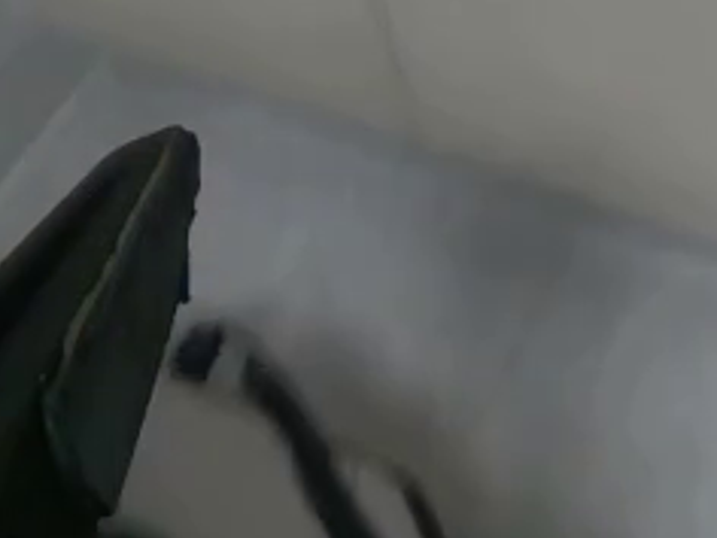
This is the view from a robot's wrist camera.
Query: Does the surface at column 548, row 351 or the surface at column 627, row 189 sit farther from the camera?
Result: surface at column 548, row 351
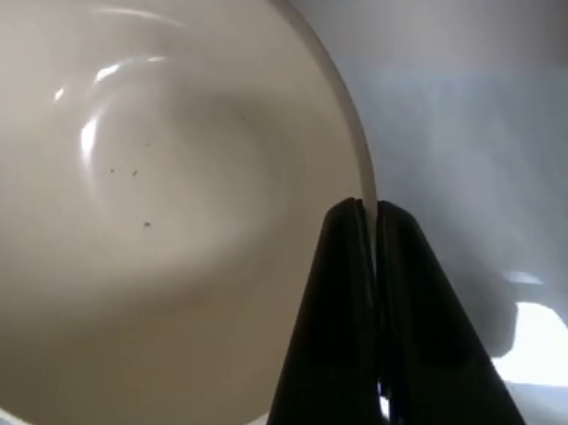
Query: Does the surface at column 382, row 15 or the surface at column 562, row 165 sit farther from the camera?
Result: surface at column 562, row 165
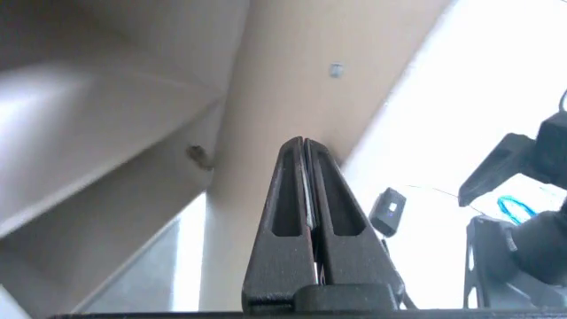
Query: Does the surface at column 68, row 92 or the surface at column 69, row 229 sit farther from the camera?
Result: surface at column 69, row 229
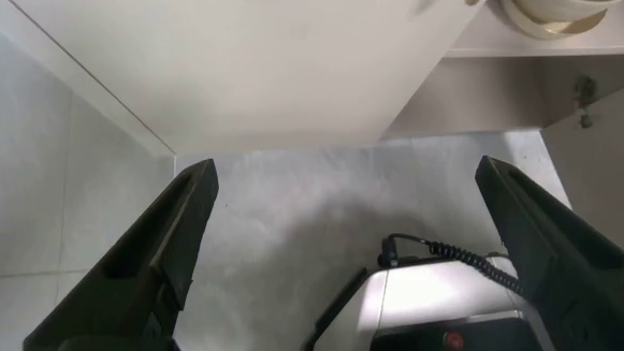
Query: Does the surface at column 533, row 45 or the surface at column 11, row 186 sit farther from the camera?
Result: surface at column 533, row 45
